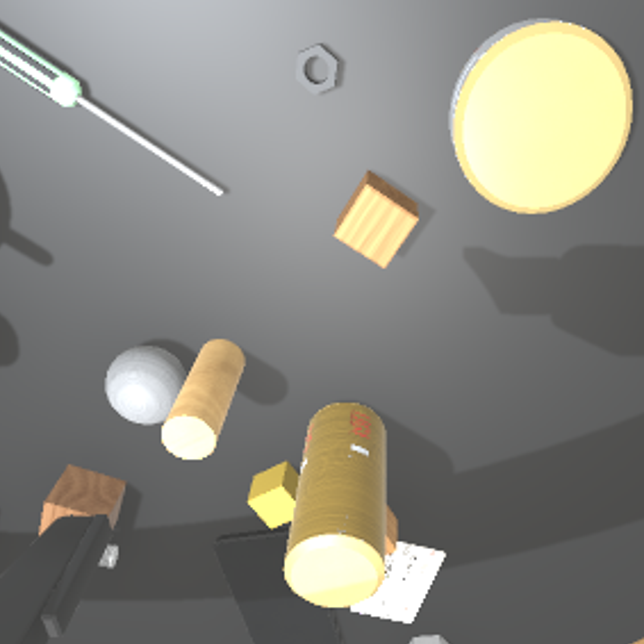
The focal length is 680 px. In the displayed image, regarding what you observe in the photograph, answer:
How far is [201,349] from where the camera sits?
437mm

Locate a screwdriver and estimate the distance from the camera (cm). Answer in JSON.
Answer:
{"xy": [42, 73], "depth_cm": 36.5}

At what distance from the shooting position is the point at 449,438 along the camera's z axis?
1.480 ft

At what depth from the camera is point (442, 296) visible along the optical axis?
0.408m

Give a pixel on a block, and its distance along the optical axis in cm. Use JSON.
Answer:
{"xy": [376, 219], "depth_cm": 36.0}

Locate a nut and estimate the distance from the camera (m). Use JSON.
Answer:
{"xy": [303, 71], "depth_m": 0.355}

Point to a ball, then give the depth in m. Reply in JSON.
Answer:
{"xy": [144, 383], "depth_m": 0.402}

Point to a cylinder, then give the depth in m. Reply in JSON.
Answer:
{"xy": [203, 401], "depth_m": 0.370}

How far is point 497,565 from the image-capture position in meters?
0.498

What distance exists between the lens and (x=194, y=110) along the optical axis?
37.9 centimetres

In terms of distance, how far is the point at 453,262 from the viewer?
0.399 m

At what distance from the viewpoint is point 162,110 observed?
1.247 feet

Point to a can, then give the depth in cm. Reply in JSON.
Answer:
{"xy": [540, 114], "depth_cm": 32.8}

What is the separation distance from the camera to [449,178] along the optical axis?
1.245 ft
